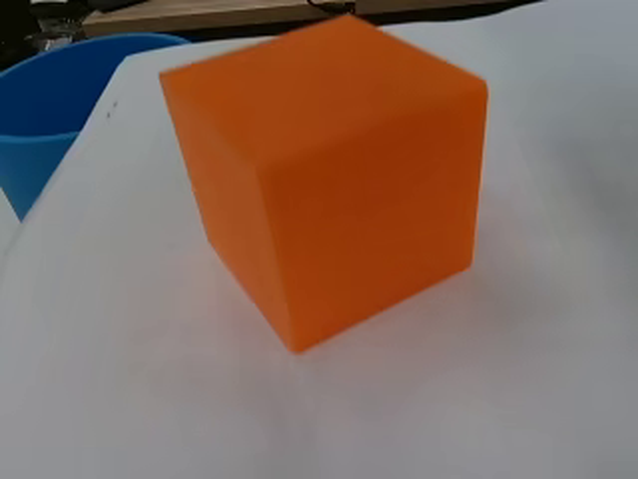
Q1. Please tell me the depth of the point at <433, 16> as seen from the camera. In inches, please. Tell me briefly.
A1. From the lens, the point at <433, 16> is about 44.0 in away.

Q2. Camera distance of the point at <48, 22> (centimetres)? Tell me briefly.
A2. The distance between the lens and the point at <48, 22> is 165.5 cm.

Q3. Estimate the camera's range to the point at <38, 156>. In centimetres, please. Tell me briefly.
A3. The point at <38, 156> has a depth from the camera of 37.1 cm.

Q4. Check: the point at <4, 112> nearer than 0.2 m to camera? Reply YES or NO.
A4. NO

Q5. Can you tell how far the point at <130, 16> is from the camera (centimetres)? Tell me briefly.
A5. The point at <130, 16> sits 116.4 cm from the camera.

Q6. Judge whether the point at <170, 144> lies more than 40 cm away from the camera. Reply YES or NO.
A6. NO

